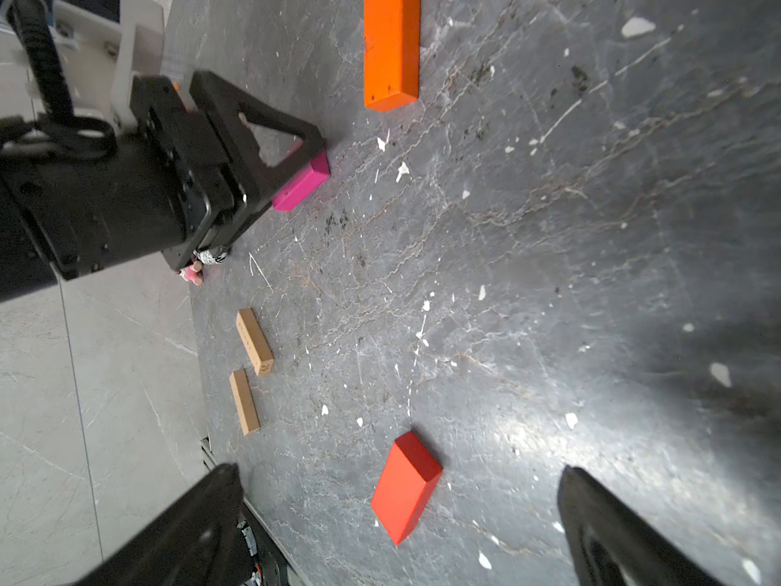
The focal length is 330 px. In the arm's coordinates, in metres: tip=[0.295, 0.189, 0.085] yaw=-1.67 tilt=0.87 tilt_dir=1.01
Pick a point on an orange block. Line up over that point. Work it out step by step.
Orange block: at (413, 470)
Spot straight below the gripper: (528, 401)
Error right in the picture ≈ -0.059 m
Error up in the picture ≈ -0.054 m
Picture right, in the arm's axes = (cos(yaw), sin(yaw)) = (cos(-1.67), sin(-1.67)) = (-0.099, -0.995)
Picture up, in the arm's axes = (-sin(yaw), cos(yaw)) = (0.995, -0.099)
Move = error right × picture right + error up × picture up = -0.059 × (-0.099, -0.995) + (-0.054) × (0.995, -0.099) = (-0.048, 0.064) m
New position = tip + move = (0.295, 0.189) + (-0.048, 0.064) = (0.247, 0.253) m
Length of the move = √((-0.048)² + 0.064²) = 0.080 m
Lined up already (within 0.02 m)? 0.080 ≥ 0.02, so no
